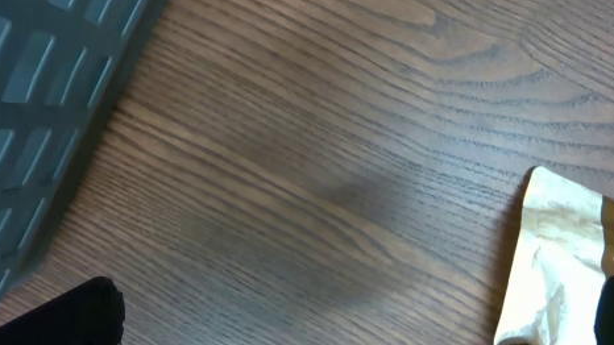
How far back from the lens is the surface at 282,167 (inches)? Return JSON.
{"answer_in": 9.5}
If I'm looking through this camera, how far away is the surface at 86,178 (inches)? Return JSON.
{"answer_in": 10.0}
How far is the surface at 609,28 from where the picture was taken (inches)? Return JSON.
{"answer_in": 8.7}
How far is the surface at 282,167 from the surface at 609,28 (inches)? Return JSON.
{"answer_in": 7.9}
